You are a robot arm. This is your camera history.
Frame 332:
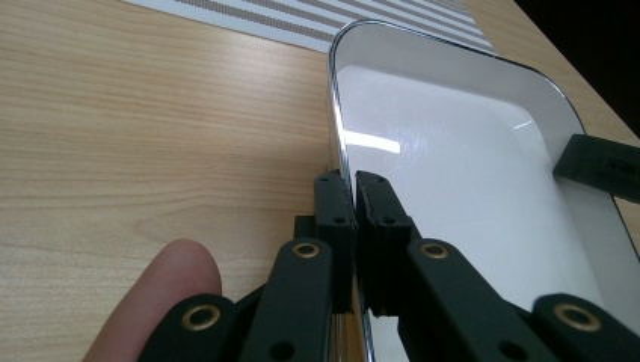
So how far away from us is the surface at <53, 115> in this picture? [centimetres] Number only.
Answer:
12.6
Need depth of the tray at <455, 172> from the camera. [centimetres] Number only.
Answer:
16.5
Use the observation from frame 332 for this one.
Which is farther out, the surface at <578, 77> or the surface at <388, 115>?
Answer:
surface at <578, 77>
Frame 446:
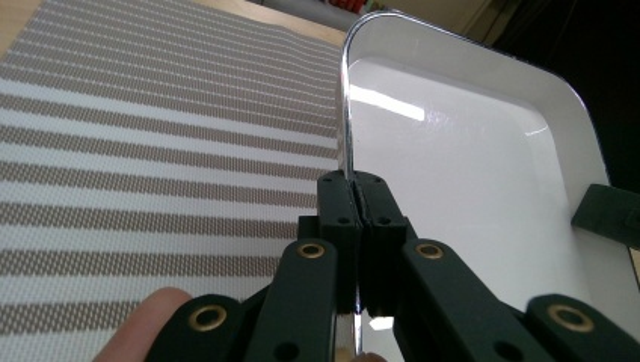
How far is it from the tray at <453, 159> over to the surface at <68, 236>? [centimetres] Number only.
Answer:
18.8
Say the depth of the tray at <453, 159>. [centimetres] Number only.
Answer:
16.8
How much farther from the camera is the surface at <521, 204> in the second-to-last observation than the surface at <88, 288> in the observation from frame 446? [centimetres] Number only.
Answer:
3.1
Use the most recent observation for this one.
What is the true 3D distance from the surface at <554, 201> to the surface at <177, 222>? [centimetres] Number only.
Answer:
20.4
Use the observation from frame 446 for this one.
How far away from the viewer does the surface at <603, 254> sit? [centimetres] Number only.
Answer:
16.5
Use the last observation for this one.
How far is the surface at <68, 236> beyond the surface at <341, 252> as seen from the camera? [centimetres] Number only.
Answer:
7.3
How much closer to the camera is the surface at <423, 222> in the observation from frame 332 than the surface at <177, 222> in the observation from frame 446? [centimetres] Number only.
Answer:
3.1
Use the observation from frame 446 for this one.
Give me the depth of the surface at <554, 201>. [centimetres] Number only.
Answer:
17.8
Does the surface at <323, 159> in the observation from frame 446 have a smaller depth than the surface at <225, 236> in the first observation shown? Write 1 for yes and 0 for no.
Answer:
0
